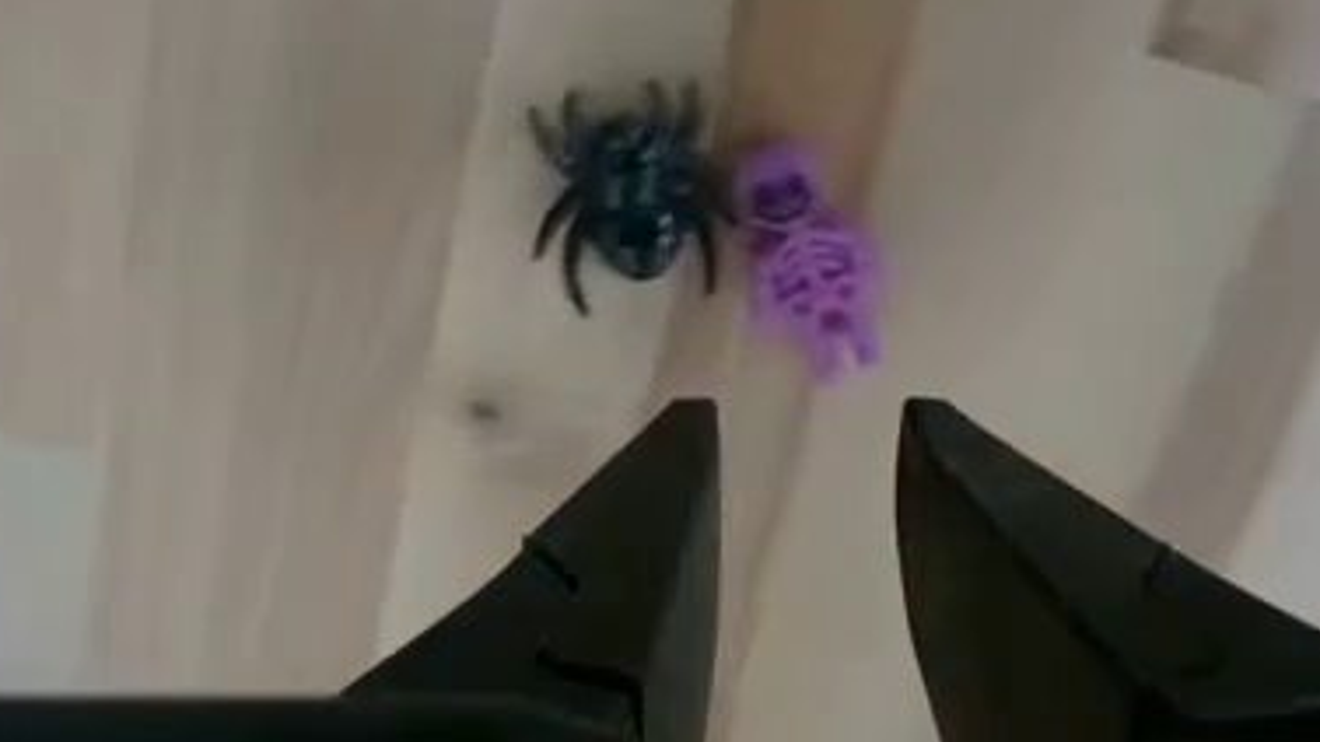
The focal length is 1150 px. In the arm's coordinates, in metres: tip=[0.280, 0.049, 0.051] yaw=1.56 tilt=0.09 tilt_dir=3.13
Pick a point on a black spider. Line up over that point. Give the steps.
Black spider: at (628, 194)
Spot straight below the gripper: (794, 305)
Offset right in the picture ≈ -0.022 m
Offset up in the picture ≈ 0.016 m
Picture right, in the arm's axes = (cos(yaw), sin(yaw)) = (cos(1.56), sin(1.56)) = (0.011, 1.000)
Picture up, in the arm's axes = (-sin(yaw), cos(yaw)) = (-1.000, 0.011)
Move = offset right * picture right + offset up * picture up = -0.022 * (0.011, 1.000) + 0.016 * (-1.000, 0.011) = (-0.016, -0.022) m
Target = tip + move = (0.280, 0.049) + (-0.016, -0.022) = (0.264, 0.027) m
Distance to move = sqrt((-0.016)^2 + (-0.022)^2) = 0.027 m
Already lined up (within 0.02 m)? 0.027 >= 0.02, so no
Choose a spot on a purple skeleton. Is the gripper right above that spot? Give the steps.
Purple skeleton: at (817, 264)
Spot straight below the gripper: (794, 305)
Offset right in the picture ≈ 0.003 m
Offset up in the picture ≈ 0.006 m
Picture right, in the arm's axes = (cos(yaw), sin(yaw)) = (cos(1.56), sin(1.56)) = (0.011, 1.000)
Picture up, in the arm's axes = (-sin(yaw), cos(yaw)) = (-1.000, 0.011)
Move = offset right * picture right + offset up * picture up = 0.003 * (0.011, 1.000) + 0.006 * (-1.000, 0.011) = (-0.006, 0.003) m
Target = tip + move = (0.280, 0.049) + (-0.006, 0.003) = (0.274, 0.052) m
Distance to move = sqrt((-0.006)^2 + 0.003^2) = 0.007 m
Lined up (within 0.02 m)? 0.007 < 0.02, so yes
